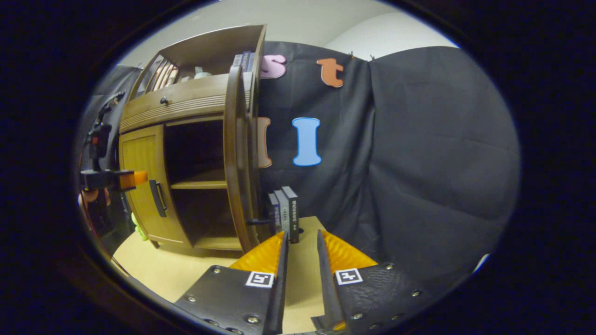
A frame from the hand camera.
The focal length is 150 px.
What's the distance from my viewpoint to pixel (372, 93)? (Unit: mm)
799mm
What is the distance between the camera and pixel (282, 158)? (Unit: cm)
76.5cm
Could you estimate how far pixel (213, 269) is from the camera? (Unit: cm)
6.3cm
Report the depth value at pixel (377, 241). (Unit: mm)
816mm
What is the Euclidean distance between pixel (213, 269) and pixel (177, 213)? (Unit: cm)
48.5cm
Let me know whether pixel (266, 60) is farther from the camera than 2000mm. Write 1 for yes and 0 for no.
0
